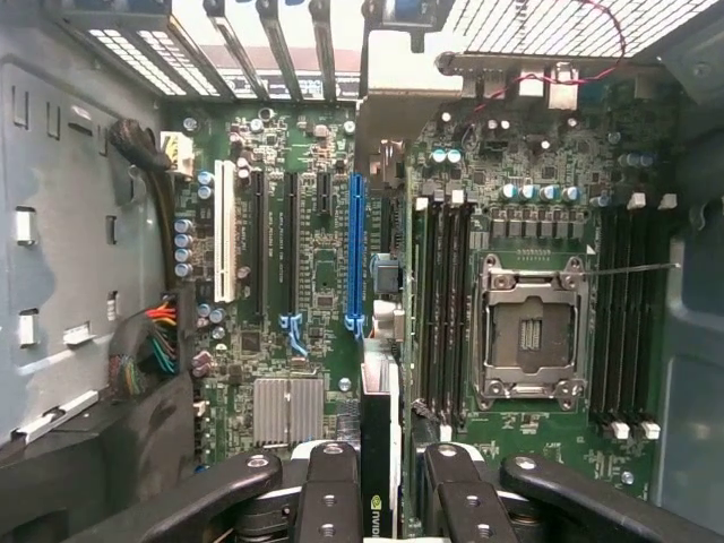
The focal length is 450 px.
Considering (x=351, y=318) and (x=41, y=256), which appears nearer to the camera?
(x=41, y=256)

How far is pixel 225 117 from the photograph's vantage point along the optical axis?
278mm

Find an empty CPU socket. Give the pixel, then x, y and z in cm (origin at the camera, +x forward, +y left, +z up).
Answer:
[533, 328], at (29.2, -11.3, -3.4)

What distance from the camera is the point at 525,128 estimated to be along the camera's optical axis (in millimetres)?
283

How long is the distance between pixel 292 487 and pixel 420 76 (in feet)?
0.335

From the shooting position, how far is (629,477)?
302 millimetres

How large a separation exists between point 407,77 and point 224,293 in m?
0.198

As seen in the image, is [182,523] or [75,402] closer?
[182,523]

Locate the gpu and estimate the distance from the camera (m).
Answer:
[377, 510], 0.116 m

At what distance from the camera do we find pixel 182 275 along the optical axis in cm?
27.7

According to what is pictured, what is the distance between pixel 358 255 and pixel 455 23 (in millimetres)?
137

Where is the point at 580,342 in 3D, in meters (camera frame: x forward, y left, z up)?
(0.293, -0.145, -0.043)

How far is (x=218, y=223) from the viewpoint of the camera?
0.888ft

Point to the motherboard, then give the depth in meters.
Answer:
(322, 272), 0.287 meters

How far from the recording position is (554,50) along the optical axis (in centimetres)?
23.9

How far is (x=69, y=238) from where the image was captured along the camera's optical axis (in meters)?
0.190

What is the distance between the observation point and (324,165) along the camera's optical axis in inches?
11.11

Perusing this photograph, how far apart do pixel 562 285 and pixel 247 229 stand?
20.6 centimetres

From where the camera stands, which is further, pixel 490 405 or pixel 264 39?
pixel 490 405

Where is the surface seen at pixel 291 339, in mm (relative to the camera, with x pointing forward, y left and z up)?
(281, 44, -40)
